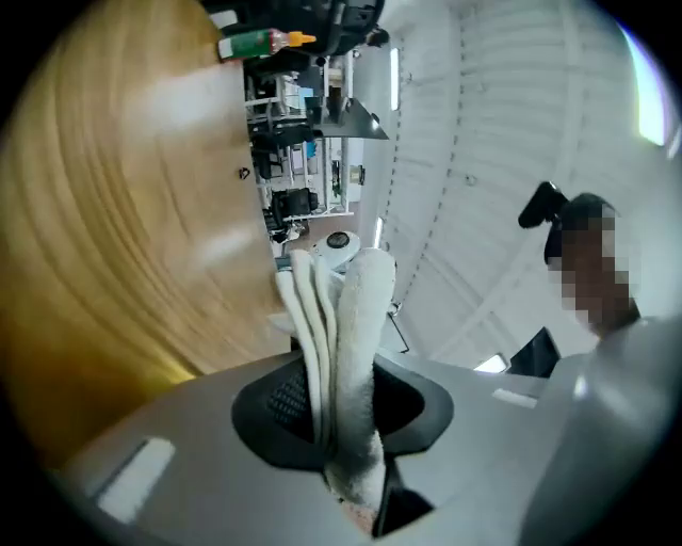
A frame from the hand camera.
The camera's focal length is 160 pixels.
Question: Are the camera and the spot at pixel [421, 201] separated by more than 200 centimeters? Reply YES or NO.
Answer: YES

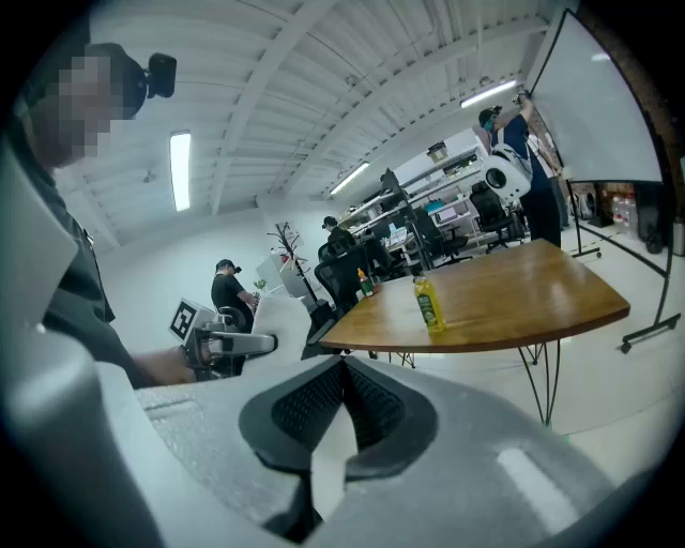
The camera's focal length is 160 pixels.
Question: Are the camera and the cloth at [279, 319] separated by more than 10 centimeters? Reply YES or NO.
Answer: YES

